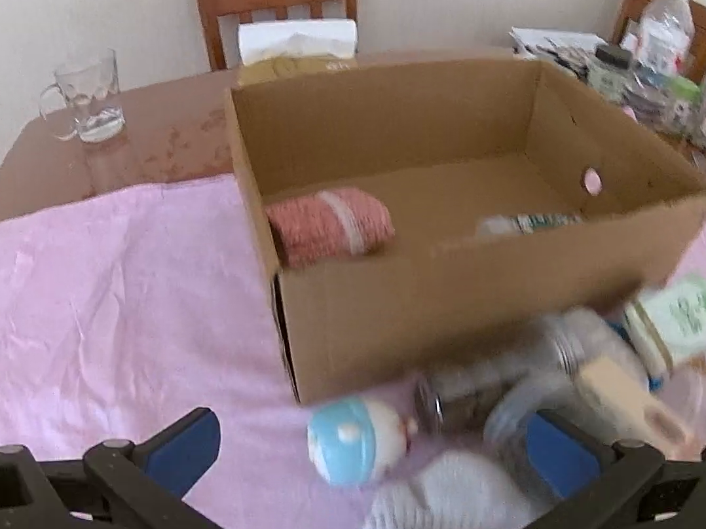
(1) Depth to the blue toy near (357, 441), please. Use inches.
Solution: 8.4
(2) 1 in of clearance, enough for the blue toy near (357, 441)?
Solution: No.
